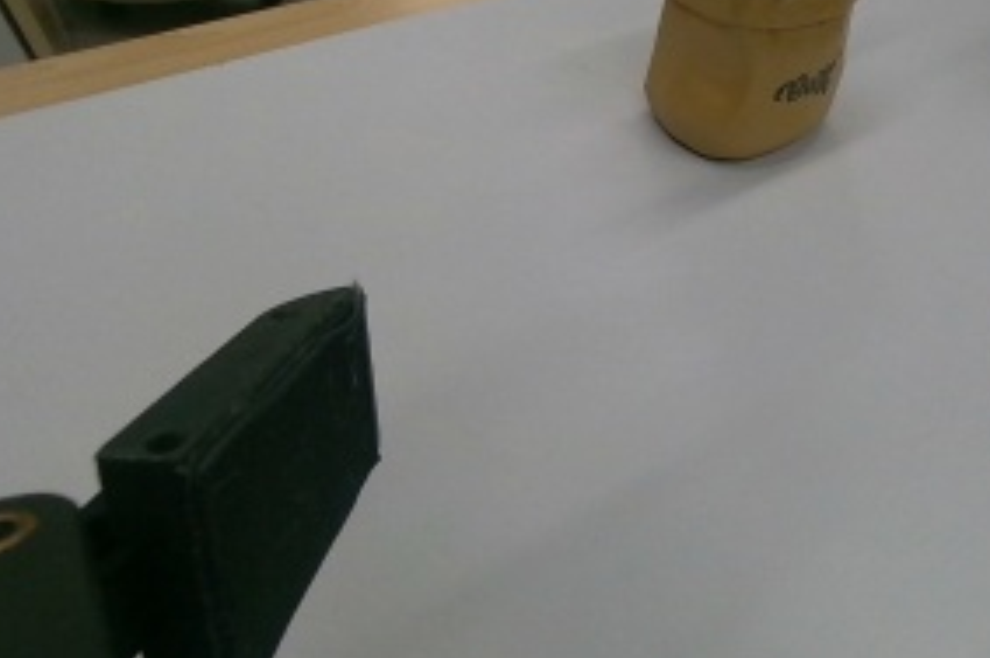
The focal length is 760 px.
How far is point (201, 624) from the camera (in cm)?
6.4
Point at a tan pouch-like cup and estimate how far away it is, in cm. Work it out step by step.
Pixel: (750, 43)
Opposite edges: (662, 17), (843, 54)
Size in pixels = √((843 - 662)² + (54 - 17)²) = 185 px
Physical size ≈ 7.6 cm
Depth = focal length · physical size / size in pixels = 760 · 7.6 / 185 = 31.2 cm
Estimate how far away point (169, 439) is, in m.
0.064
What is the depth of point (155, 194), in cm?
30.0
